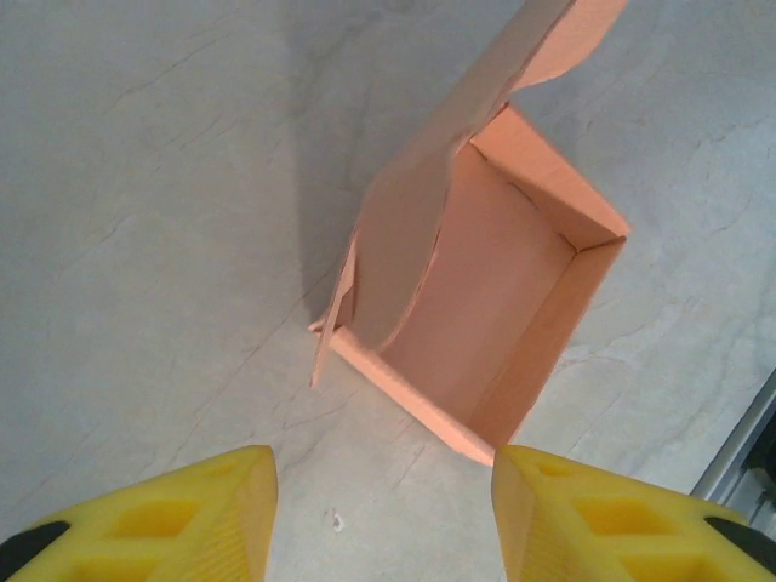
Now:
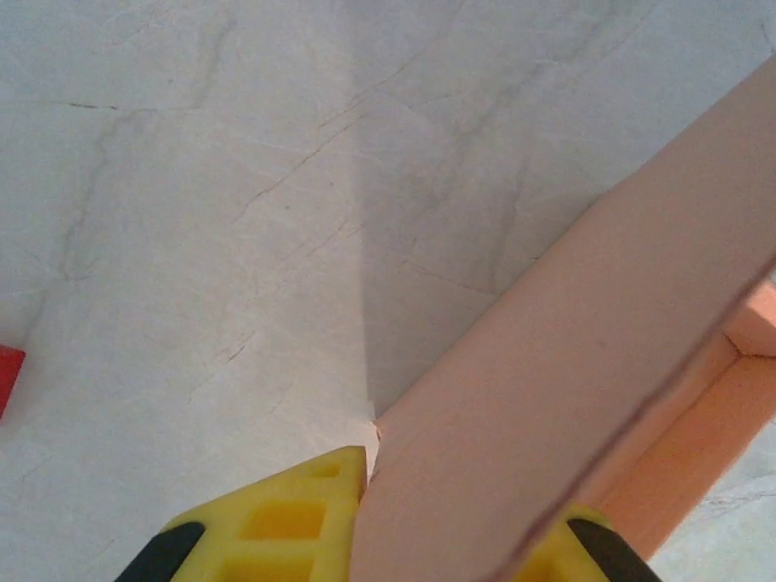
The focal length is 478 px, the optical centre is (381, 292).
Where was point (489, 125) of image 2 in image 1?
[337, 54]
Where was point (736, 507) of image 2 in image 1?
[558, 370]
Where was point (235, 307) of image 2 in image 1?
[109, 192]
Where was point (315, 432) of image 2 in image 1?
[194, 310]
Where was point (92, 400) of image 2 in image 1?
out of view
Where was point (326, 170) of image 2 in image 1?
[195, 77]
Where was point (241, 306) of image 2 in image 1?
[115, 191]
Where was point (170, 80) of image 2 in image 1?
out of view
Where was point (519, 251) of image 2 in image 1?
[369, 157]
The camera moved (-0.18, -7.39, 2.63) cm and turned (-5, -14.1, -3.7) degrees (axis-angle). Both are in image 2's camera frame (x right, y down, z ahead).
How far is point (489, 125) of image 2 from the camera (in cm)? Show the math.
Same point in image 1: (337, 54)
Lens distortion: small
Corrected for the turn = (337, 54) rotated by (5, 14.1, 3.7) degrees = (474, -3)
Disparity in y = -3 - 125 = -128 px
Pixels from centre = -3 - 292 = -295 px
Depth = (focal length * move down - pixels from centre * move ahead) / disparity = (478 * (-7.39) - (-295) * 2.63) / (-128) = (-3532.42 - (-775.85)) / (-128) = -2756.57 / (-128) = 21.5 cm
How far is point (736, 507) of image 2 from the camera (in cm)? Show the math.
Same point in image 1: (558, 370)
Lens distortion: small
Corrected for the turn = (558, 370) rotated by (5, 14.1, 3.7) degrees = (700, 352)
Disparity in y = 352 - 507 = -155 px
Pixels from centre = 352 - 292 = 60 px
Depth = (focal length * move down - pixels from centre * move ahead) / disparity = (478 * (-7.39) - 60 * 2.63) / (-155) = (-3532.42 - 157.8) / (-155) = -3690.22 / (-155) = 23.8 cm
